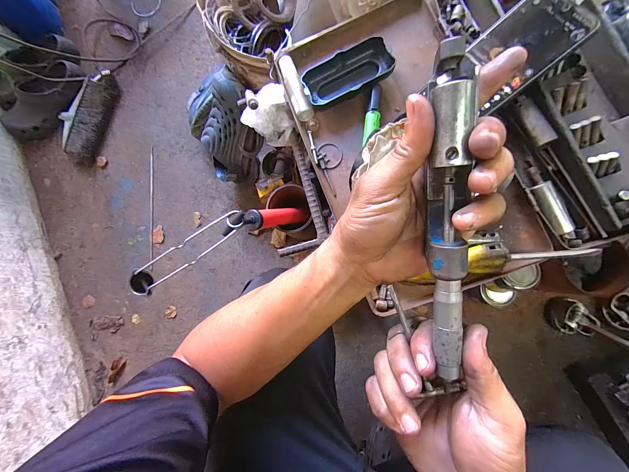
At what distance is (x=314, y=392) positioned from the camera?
13.19 inches

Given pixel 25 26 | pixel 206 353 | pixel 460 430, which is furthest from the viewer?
pixel 25 26

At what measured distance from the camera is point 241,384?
276 mm

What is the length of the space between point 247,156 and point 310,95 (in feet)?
0.977

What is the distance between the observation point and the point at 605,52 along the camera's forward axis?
0.298 metres

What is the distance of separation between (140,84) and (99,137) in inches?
7.68

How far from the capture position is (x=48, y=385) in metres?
0.624

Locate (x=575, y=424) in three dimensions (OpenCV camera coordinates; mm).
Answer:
(555, 400, 575)

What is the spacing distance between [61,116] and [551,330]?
4.471 feet

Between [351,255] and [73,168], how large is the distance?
3.099 ft

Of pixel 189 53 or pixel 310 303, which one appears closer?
pixel 310 303

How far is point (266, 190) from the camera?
591 millimetres

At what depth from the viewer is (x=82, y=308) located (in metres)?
0.740

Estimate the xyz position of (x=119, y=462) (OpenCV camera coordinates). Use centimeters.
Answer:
(-11.6, 13.5, 16.1)

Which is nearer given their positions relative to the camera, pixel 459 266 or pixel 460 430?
pixel 459 266

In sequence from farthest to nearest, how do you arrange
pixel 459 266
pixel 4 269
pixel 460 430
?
pixel 4 269
pixel 460 430
pixel 459 266

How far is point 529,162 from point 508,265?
0.122 metres

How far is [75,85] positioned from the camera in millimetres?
784

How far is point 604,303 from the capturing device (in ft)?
1.915

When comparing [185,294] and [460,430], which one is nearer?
[460,430]

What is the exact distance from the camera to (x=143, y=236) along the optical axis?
0.745 m

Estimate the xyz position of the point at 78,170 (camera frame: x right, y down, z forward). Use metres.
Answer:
(-0.675, -0.187, 0.776)

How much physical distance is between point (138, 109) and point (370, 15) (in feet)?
2.382
